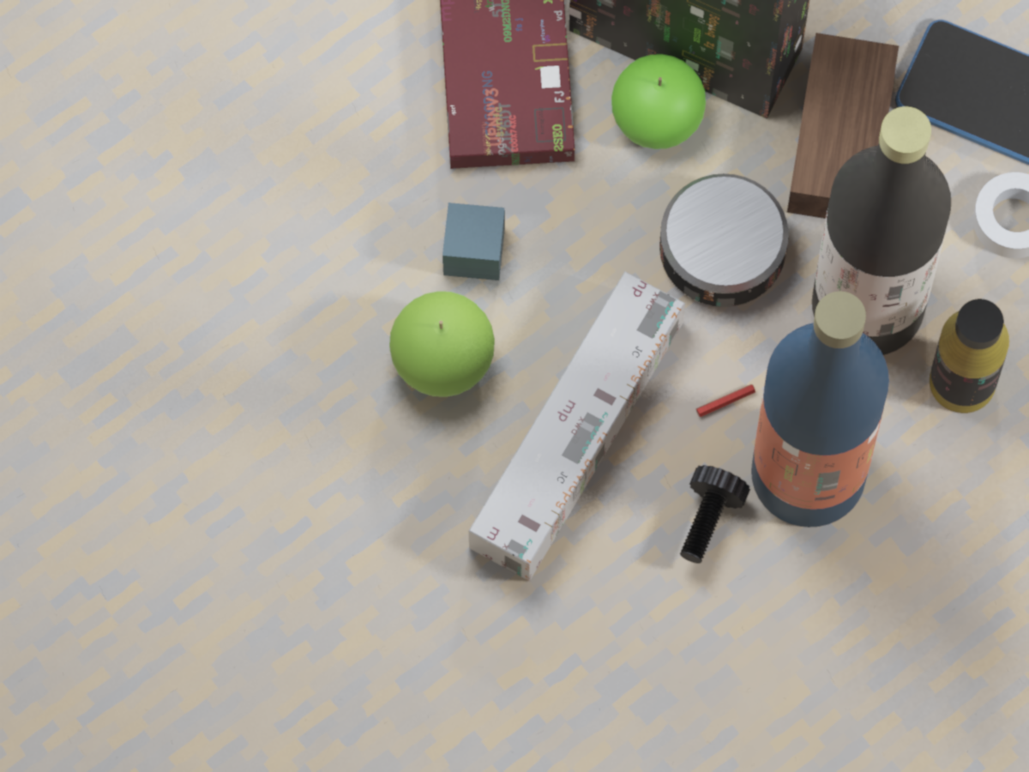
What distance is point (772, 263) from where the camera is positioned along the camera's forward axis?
2862 mm

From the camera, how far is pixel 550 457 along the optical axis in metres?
2.813

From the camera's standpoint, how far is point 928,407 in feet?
9.401

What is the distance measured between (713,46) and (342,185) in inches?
10.58

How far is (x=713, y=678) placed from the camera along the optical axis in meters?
2.805

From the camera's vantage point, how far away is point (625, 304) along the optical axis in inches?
112.12

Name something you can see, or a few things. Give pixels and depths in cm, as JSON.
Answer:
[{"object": "box", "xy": [576, 426], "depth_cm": 282.0}, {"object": "block", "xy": [473, 241], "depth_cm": 286.4}]

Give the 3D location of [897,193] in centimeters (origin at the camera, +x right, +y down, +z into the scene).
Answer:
(23.5, -11.8, 266.0)

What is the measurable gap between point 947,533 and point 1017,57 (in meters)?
0.340

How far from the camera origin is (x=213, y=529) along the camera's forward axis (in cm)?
283.8

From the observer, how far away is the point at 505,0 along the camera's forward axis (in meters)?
2.938

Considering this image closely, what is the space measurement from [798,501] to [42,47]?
61.2cm

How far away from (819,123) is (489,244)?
0.236 m

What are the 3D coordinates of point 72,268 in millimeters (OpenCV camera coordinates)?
(-296, -78, 2899)

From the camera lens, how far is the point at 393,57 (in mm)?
2949
